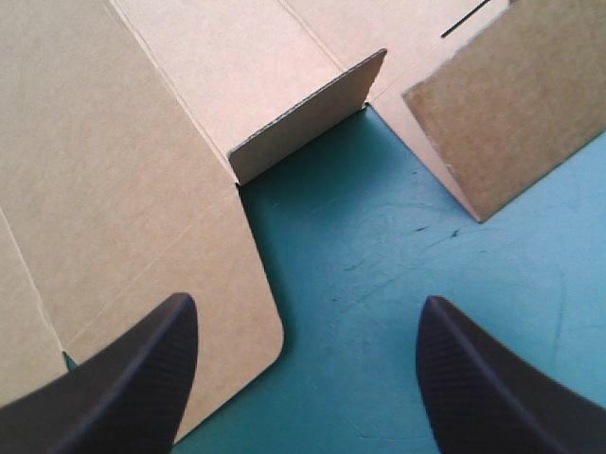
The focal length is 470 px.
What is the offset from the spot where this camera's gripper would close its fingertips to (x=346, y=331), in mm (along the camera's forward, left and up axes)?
(152, -24, -42)

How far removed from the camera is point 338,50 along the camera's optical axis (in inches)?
12.46

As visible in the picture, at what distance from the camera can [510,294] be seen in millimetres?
250

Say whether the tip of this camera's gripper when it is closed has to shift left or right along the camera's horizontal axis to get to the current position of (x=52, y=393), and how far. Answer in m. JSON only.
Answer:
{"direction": "left", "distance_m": 0.040}

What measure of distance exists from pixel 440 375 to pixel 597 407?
34 mm

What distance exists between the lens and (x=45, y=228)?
35.4 centimetres

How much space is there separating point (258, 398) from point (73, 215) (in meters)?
0.191

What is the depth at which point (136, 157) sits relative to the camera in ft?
1.121

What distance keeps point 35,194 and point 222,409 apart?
22.0 cm

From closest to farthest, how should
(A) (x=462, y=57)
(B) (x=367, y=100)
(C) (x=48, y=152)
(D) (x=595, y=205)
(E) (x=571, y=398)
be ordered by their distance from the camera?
(E) (x=571, y=398), (A) (x=462, y=57), (D) (x=595, y=205), (B) (x=367, y=100), (C) (x=48, y=152)

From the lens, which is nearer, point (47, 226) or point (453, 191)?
point (453, 191)

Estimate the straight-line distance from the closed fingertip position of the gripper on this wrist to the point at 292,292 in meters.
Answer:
0.170

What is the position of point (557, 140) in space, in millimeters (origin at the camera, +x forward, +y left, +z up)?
(244, -132, 34)

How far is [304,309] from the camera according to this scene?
28.5 centimetres

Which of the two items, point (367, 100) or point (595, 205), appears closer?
point (595, 205)

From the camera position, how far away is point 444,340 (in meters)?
0.101

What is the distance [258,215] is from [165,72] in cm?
13.7

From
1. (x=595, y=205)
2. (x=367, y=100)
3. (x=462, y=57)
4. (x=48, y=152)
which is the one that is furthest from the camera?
(x=48, y=152)

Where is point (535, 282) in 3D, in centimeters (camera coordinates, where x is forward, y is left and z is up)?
(24.8, -12.3, -4.0)

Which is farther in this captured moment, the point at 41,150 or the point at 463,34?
the point at 41,150

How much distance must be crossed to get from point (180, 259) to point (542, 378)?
0.260 meters

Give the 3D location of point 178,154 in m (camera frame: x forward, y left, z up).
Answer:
(0.331, 0.087, 0.036)

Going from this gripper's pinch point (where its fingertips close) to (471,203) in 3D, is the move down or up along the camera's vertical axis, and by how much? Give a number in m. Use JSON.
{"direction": "up", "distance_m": 0.033}

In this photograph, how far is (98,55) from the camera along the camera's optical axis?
0.377 metres

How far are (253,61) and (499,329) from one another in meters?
0.234

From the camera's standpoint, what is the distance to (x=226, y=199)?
311mm

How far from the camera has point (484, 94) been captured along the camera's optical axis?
0.214m
